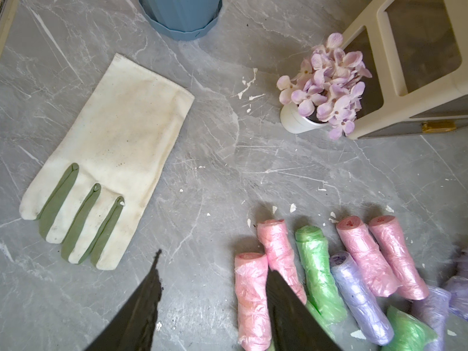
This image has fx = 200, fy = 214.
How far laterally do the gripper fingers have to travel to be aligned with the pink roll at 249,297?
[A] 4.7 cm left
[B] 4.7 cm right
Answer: [B] 4.7 cm right
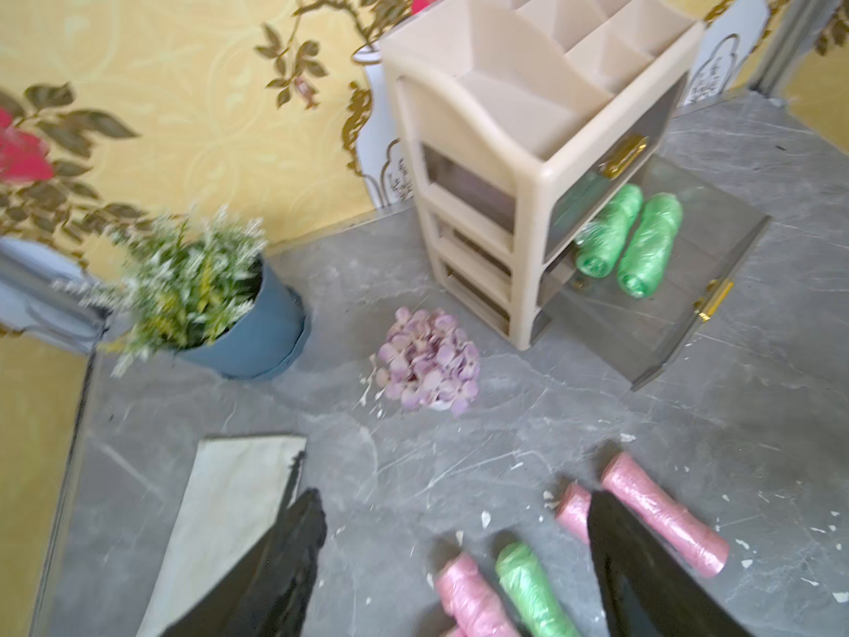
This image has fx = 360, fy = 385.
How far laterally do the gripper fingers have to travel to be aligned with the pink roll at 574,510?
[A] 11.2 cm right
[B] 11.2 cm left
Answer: [A] 11.2 cm right
